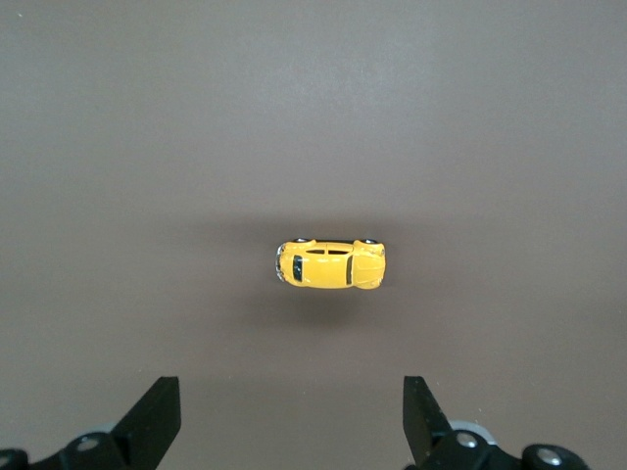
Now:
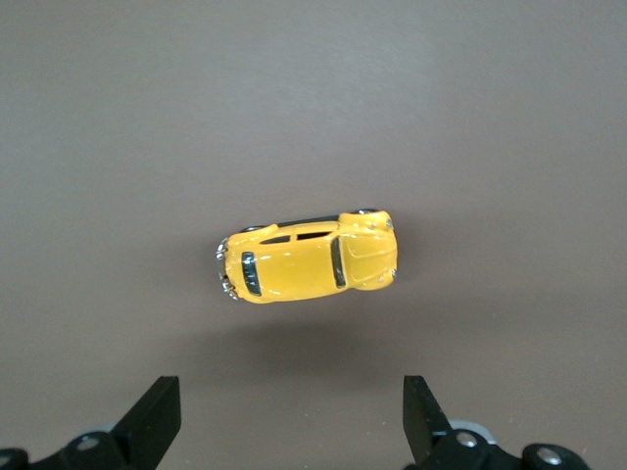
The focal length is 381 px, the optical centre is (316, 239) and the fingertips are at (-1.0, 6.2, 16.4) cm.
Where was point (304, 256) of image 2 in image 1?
[331, 264]
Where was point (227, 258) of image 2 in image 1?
[283, 256]
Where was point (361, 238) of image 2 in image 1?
[365, 258]
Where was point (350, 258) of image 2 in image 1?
[356, 269]
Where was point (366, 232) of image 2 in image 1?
[368, 255]
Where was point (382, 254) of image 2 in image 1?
[376, 269]
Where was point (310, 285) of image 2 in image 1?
[330, 280]
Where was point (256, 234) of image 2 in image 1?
[302, 244]
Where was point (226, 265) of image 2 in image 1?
[281, 260]
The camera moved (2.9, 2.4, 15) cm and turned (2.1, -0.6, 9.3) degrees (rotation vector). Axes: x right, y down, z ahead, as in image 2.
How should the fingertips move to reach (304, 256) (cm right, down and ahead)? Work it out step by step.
Match in image 1: (331, 264)
Lens distortion: small
Corrected for the turn = (331, 264) rotated by (-2.1, 0.6, -9.3) degrees = (340, 275)
Disparity in x = 340 - 304 = 36 px
Pixels from centre = 340 - 316 = 24 px
Depth = (focal length × move right - pixels from centre × move ahead) / disparity = (381 × 2.9 - 24 × 15) / 36 = (1104.9 - 360) / 36 = 744.9 / 36 = 20.7 cm
Right of the camera = (x - centre x) × depth / focal length = (304 - 316) × 20.7 / 381 = -0.7 cm
Down from the camera = (y - centre y) × depth / focal length = (256 - 239) × 20.7 / 381 = 0.9 cm
From the fingertips = (right, down, depth) - fingertips = (-0.7, 0.9, 20.7) - (-1.0, 6.2, 16.4) = (0.3, -5.3, 4.3) cm
Between the fingers? no
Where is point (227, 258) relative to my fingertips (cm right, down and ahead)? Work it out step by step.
Match in image 1: (283, 256)
Lens distortion: small
Corrected for the turn = (283, 256) rotated by (-2.1, 0.6, -9.3) degrees = (291, 275)
Disparity in x = 291 - 227 = 64 px
Pixels from centre = 291 - 316 = -25 px
Depth = (focal length × move right - pixels from centre × move ahead) / disparity = (381 × 2.9 - (-25) × 15) / 64 = (1104.9 - (-375)) / 64 = 1479.9 / 64 = 23.1 cm
Right of the camera = (x - centre x) × depth / focal length = (227 - 316) × 23.1 / 381 = -5.4 cm
Down from the camera = (y - centre y) × depth / focal length = (258 - 239) × 23.1 / 381 = 1.2 cm
From the fingertips = (right, down, depth) - fingertips = (-5.4, 1.2, 23.1) - (-1.0, 6.2, 16.4) = (-4.4, -5.0, 6.7) cm
Between the fingers? no
